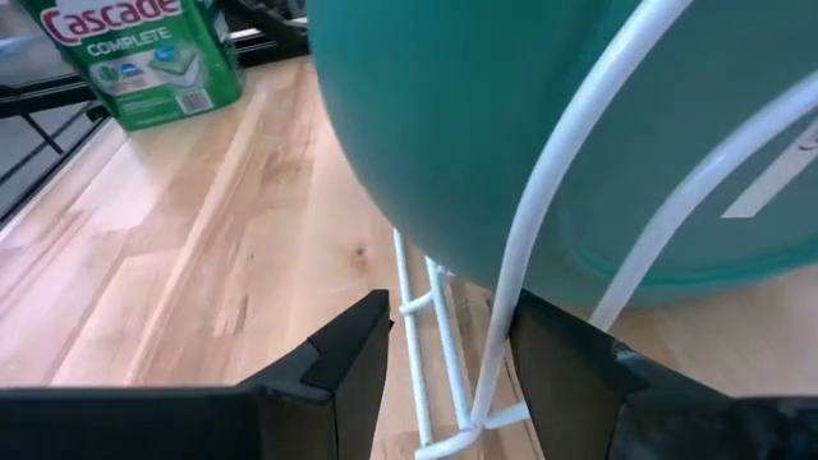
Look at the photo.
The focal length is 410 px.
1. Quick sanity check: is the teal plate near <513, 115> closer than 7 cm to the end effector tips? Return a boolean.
true
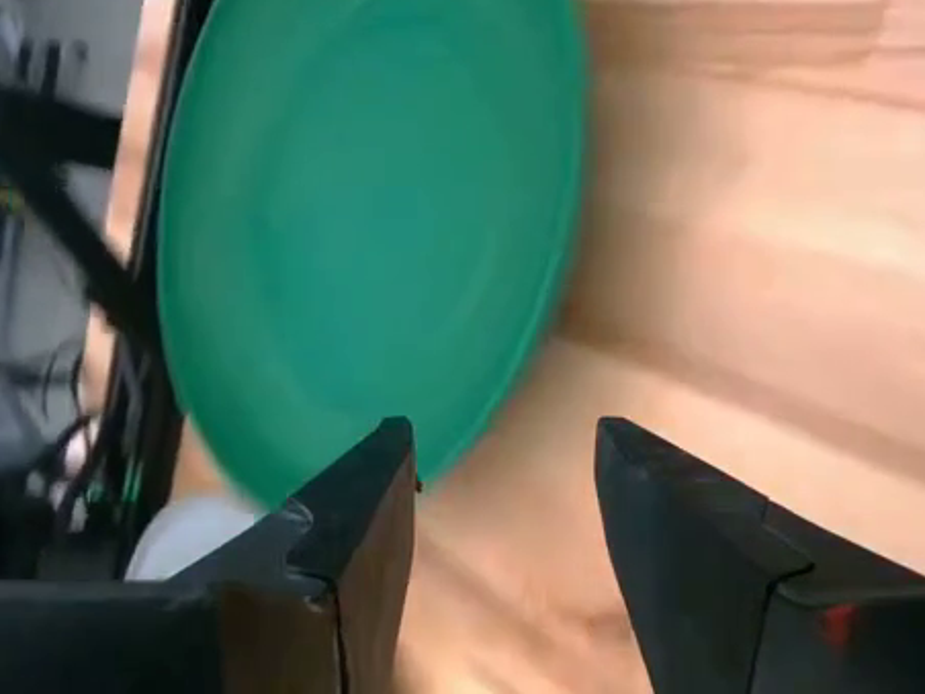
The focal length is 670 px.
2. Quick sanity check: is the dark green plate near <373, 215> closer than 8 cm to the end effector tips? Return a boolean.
false
